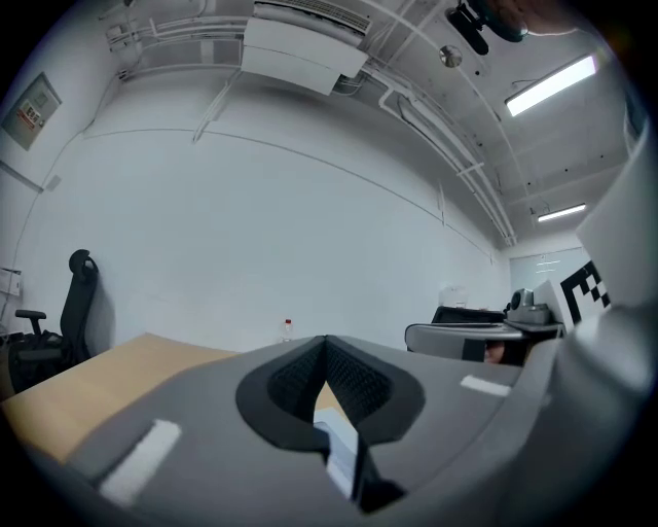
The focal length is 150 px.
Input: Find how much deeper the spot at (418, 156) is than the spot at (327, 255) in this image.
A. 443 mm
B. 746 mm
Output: B
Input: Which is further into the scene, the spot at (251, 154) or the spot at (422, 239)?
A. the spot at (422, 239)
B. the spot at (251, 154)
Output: A
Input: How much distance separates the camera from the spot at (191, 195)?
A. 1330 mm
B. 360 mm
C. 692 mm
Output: C
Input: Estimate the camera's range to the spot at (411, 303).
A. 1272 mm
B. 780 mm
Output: A
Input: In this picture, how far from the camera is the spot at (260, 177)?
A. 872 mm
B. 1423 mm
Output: A
